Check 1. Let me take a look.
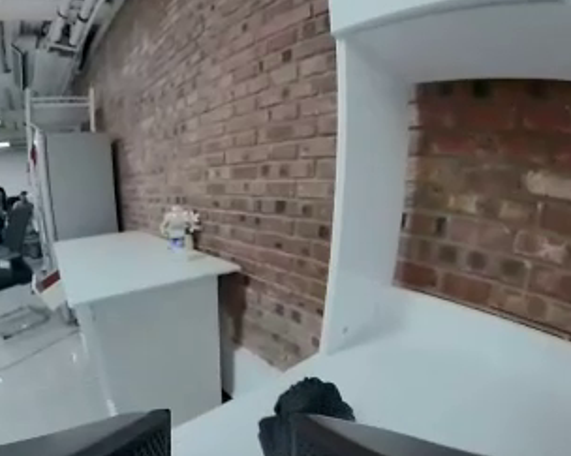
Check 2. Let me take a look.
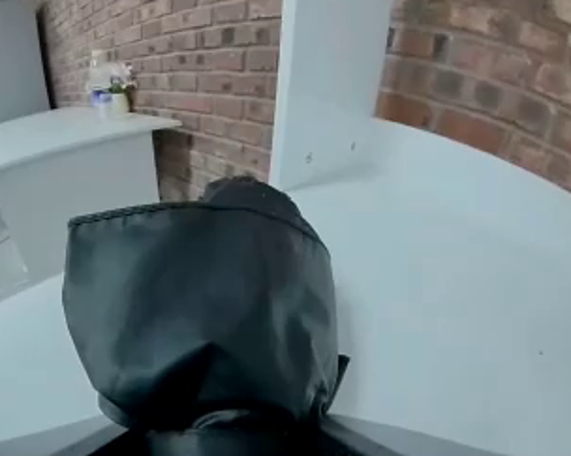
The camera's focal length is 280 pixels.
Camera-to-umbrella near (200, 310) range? 2.9 inches
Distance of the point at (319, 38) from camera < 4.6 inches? no
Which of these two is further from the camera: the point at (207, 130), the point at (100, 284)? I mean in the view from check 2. the point at (207, 130)
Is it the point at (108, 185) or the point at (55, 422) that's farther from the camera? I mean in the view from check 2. the point at (108, 185)
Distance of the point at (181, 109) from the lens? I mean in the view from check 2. 33.7 inches
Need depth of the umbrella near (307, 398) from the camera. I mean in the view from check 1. 10.1 inches
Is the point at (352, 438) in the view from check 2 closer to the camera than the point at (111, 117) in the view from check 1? yes
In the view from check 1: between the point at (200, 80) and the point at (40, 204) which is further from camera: the point at (40, 204)
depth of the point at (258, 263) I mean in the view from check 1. 40.7 inches
